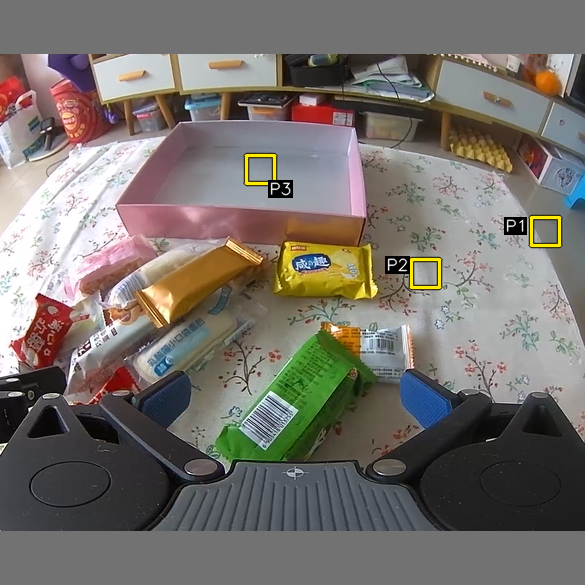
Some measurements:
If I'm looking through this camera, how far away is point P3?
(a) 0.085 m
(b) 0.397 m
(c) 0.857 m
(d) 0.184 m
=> (b) 0.397 m
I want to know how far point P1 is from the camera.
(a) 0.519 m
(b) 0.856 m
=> (b) 0.856 m
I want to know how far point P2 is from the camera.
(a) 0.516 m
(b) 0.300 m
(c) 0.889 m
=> (b) 0.300 m
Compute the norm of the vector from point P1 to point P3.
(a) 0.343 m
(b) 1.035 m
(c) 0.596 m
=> (b) 1.035 m
